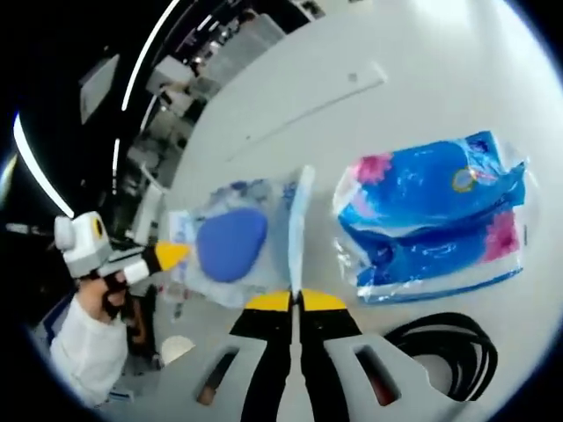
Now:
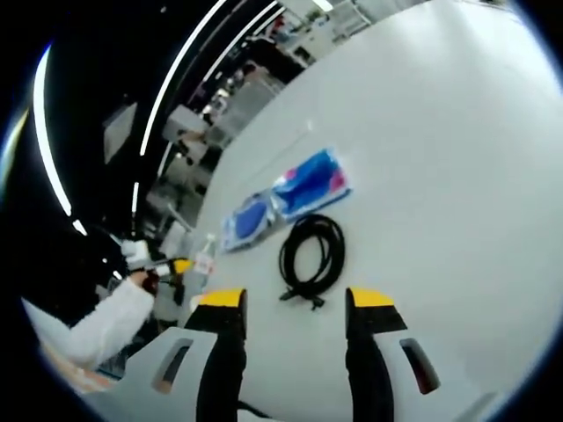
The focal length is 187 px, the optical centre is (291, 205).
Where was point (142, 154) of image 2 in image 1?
[123, 109]
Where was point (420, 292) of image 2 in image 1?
out of view
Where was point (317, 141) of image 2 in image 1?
[414, 105]
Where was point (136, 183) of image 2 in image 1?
[117, 139]
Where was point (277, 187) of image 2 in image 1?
[348, 212]
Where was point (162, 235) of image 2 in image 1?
[142, 192]
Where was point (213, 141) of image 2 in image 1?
[198, 93]
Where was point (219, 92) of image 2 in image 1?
[211, 43]
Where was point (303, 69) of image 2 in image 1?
[308, 21]
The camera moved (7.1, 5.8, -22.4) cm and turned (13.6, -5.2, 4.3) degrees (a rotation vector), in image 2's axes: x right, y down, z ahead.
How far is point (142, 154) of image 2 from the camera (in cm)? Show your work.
In image 1: (123, 109)
Lens distortion: too large to triangulate
Depth by eye: about 348.2 cm
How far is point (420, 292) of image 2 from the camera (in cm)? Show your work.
In image 1: out of view, so can't triangulate
Depth by eye: about 12.6 cm
